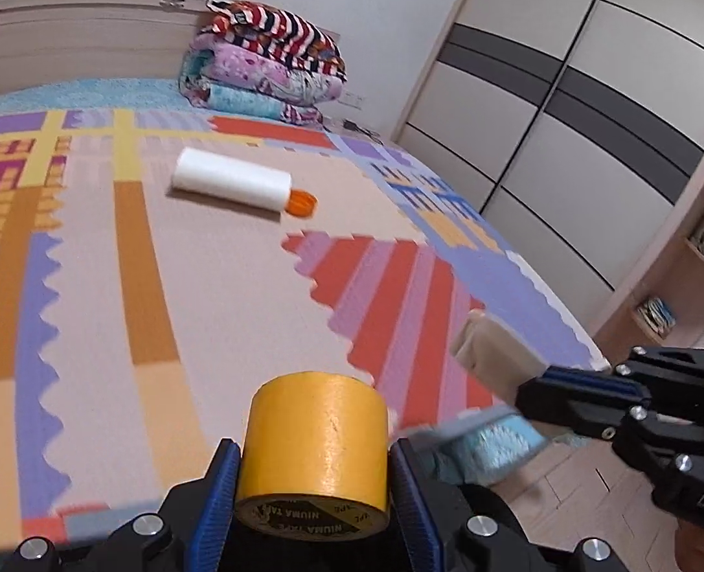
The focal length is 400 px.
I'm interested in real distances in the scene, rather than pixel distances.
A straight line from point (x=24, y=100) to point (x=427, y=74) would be 223.0 centimeters long.
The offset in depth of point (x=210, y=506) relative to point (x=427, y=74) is -222.2 centimeters.
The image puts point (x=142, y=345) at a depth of 18.3 centimeters.
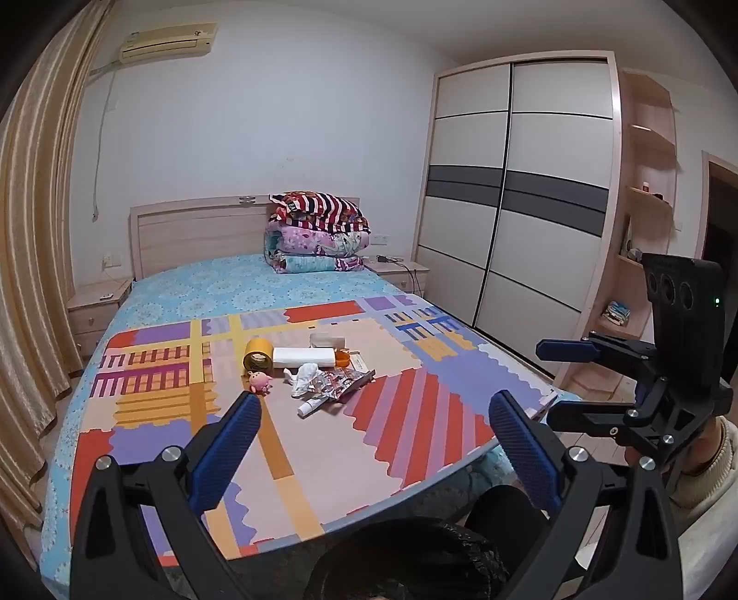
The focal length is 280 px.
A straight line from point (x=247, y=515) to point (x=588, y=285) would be 186.9 centimeters long.
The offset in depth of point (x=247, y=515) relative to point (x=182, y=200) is -129.0 centimeters.
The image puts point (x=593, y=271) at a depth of 132.0 centimeters.
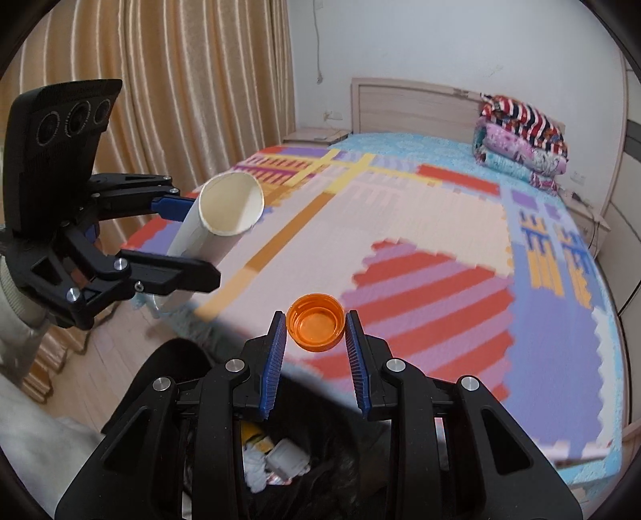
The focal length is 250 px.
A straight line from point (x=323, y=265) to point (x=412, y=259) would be 10.2 centimeters long.
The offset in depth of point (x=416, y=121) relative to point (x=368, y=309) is 141.1 centimeters.
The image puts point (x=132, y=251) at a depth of 9.2 centimeters.
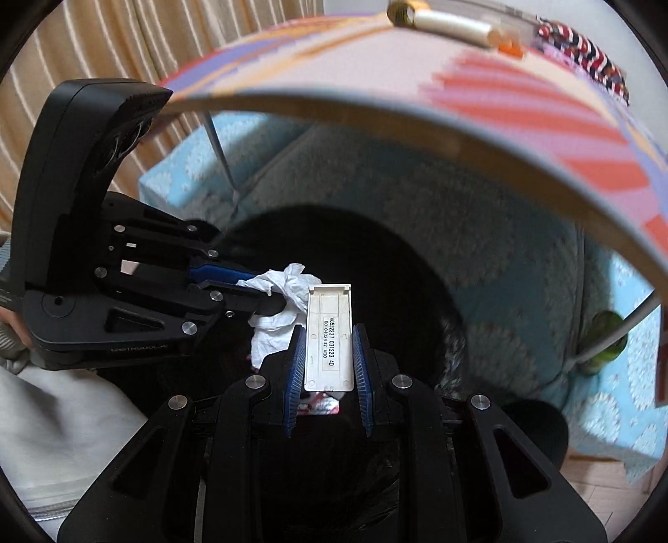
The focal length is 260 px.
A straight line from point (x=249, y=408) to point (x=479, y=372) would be 31.7 centimeters long.
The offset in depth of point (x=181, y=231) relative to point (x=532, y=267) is -17.1 centimeters.
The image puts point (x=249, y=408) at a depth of 6.6 centimeters.
